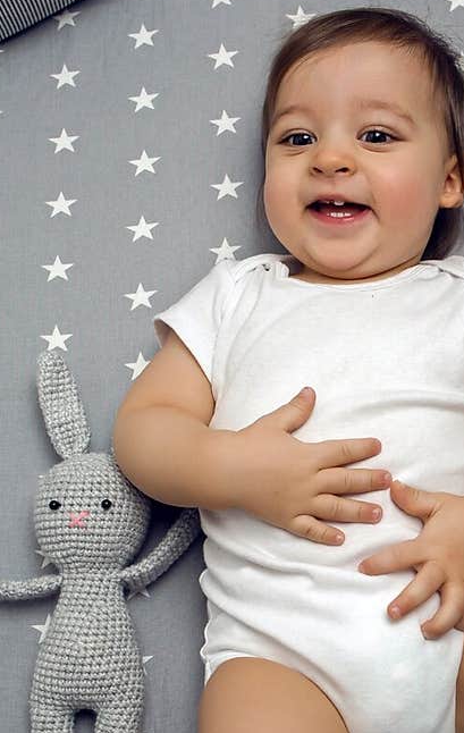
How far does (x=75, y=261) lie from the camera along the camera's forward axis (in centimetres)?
116

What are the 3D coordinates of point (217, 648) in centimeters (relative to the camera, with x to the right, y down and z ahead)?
(-1, 22, 92)

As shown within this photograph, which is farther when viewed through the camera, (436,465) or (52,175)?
(52,175)

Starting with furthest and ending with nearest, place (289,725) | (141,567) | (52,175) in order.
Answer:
(52,175) > (141,567) > (289,725)

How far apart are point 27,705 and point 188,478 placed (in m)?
0.24

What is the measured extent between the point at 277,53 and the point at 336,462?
1.53 feet

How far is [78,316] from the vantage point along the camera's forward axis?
3.73ft

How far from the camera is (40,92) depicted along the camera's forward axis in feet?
4.11

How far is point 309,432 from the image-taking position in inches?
37.3

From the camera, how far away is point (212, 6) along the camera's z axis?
4.15 ft

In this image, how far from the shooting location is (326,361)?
971 millimetres

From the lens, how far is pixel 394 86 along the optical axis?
103 cm

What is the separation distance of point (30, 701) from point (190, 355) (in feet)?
1.05

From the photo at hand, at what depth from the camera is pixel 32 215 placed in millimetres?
1193

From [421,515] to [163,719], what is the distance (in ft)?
0.91

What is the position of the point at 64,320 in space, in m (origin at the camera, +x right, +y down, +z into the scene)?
(-0.16, -0.04, 1.14)

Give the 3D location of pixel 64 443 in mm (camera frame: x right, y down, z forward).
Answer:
(-145, 67, 1042)

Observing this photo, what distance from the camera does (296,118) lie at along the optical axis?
1.05m

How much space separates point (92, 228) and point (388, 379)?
1.20ft

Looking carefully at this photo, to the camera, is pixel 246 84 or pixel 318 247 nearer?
pixel 318 247

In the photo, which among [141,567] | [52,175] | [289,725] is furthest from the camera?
[52,175]

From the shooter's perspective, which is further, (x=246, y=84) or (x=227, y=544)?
(x=246, y=84)

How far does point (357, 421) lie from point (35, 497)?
281 mm
